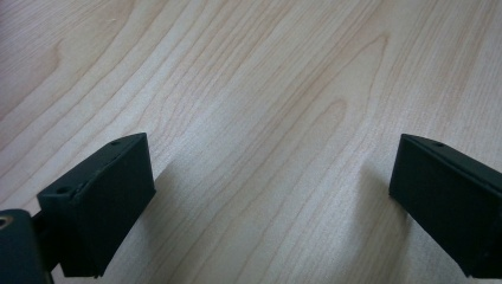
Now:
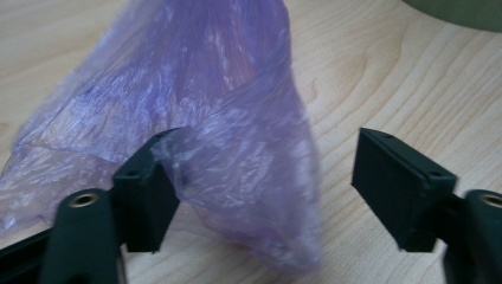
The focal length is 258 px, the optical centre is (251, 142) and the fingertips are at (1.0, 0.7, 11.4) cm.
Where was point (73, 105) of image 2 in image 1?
out of view
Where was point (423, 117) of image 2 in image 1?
[196, 60]
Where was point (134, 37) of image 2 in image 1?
out of view
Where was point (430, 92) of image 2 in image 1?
[209, 24]
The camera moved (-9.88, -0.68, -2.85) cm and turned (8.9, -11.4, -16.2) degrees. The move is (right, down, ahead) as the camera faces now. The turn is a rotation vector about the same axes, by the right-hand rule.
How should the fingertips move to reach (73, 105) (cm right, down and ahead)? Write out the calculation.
Same point in image 1: out of view, so can't triangulate
Depth ≈ 17.3 cm
Right of the camera = (x − centre x) × depth ÷ focal length = (73 − 251) × 17.3 ÷ 258 = -11.9 cm
Down from the camera = (y − centre y) × depth ÷ focal length = (105 − 142) × 17.3 ÷ 258 = -2.5 cm
Offset = (right, down, depth) − fingertips = (-11.9, -2.5, 17.3) − (1.0, 0.7, 11.4) = (-12.9, -3.2, 5.9) cm
Between the fingers? no
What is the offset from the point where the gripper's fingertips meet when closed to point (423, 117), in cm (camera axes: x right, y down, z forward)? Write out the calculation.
Same point in image 1: (196, 60)
Lens distortion: small
Without the rotation = (196, 60) rotated by (-8.9, 11.4, 16.2) degrees = (267, 99)
Shift in x = 267 − 423 = -156 px
Pixels from centre = 267 − 251 = 16 px
Depth = (focal length × move right − pixels from centre × move ahead) ÷ shift = (258 × (-9.88) − 16 × (-2.85)) ÷ (-156) = (-2549.04 − (-45.6)) ÷ (-156) = -2503.44 ÷ (-156) = 16.0 cm
Right of the camera = (x − centre x) × depth ÷ focal length = (423 − 251) × 16.0 ÷ 258 = 10.7 cm
Down from the camera = (y − centre y) × depth ÷ focal length = (117 − 142) × 16.0 ÷ 258 = -1.6 cm
Offset = (right, down, depth) − fingertips = (10.7, -1.6, 16.0) − (1.0, 0.7, 11.4) = (9.7, -2.3, 4.6) cm
Between the fingers? no
